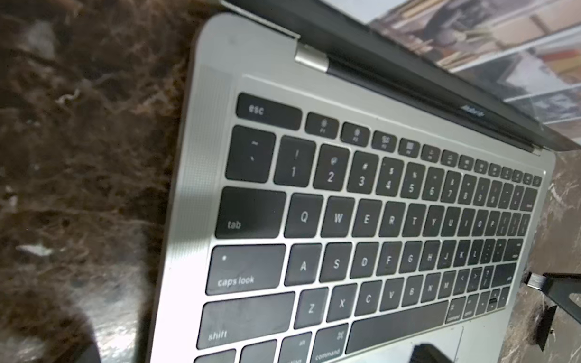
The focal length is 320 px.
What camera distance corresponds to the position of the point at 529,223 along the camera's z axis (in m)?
0.275

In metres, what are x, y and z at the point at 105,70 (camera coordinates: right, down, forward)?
(-0.049, -0.027, 0.079)

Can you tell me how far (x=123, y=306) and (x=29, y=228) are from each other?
0.035 meters

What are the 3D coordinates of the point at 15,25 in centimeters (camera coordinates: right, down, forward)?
(-6.3, -3.4, 6.6)

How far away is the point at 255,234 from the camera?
0.110 m

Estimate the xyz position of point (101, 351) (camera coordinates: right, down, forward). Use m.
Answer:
(-0.059, 0.050, 0.093)

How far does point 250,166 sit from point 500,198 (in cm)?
19.8

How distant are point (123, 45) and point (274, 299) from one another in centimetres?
9.5

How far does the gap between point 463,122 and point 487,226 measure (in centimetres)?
8.2

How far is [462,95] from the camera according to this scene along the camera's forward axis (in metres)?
0.155

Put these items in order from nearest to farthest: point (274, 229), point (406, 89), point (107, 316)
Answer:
point (107, 316), point (274, 229), point (406, 89)

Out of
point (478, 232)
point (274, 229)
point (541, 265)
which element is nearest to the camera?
point (274, 229)

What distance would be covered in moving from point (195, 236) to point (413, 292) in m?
0.138

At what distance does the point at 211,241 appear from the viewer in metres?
0.101

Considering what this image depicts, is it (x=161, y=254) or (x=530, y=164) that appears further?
(x=530, y=164)

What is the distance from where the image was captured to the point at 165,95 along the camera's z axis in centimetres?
9.0

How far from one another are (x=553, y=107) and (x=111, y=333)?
217 millimetres

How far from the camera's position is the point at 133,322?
0.098 metres

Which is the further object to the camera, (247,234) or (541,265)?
(541,265)

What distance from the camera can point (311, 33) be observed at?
102mm

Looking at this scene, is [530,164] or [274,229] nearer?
[274,229]

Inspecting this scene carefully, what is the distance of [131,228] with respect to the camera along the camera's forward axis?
0.091m

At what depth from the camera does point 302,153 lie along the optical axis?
0.116m
